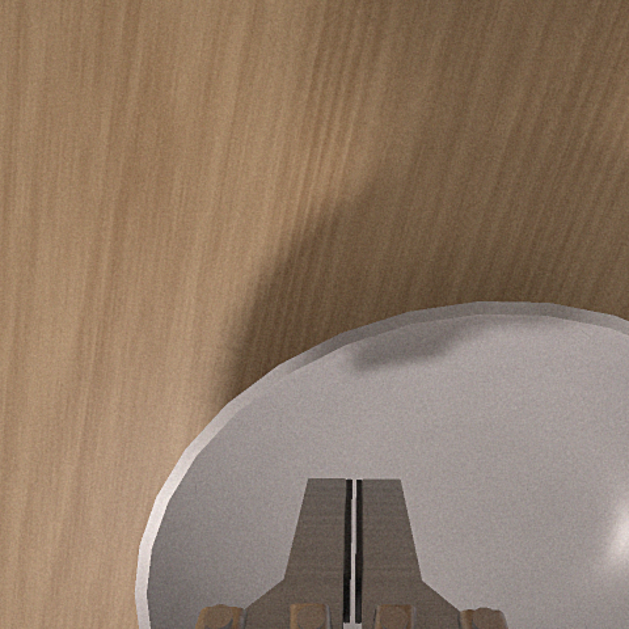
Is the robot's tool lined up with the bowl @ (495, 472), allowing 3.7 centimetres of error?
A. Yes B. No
B. No
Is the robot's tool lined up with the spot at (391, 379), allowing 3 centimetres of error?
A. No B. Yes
B. Yes
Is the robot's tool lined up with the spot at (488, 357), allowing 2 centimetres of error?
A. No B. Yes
A. No
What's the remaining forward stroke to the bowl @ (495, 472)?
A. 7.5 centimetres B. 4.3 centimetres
B. 4.3 centimetres
